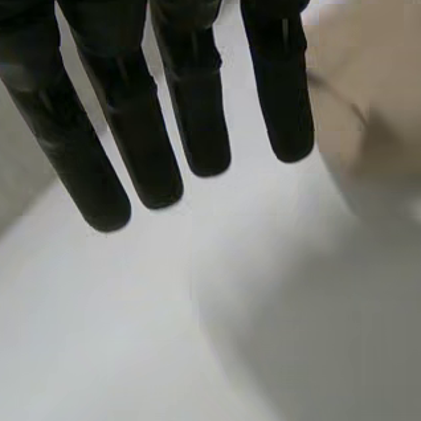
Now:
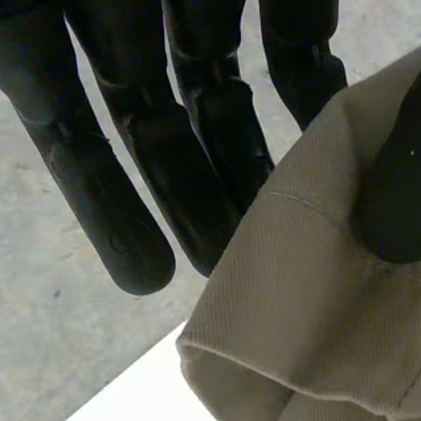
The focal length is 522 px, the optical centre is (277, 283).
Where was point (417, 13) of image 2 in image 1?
out of view
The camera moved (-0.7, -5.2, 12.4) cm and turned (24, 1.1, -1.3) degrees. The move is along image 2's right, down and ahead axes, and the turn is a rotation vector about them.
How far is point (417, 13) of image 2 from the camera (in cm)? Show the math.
In image 1: out of view, so can't triangulate
Depth ≈ 61.3 cm
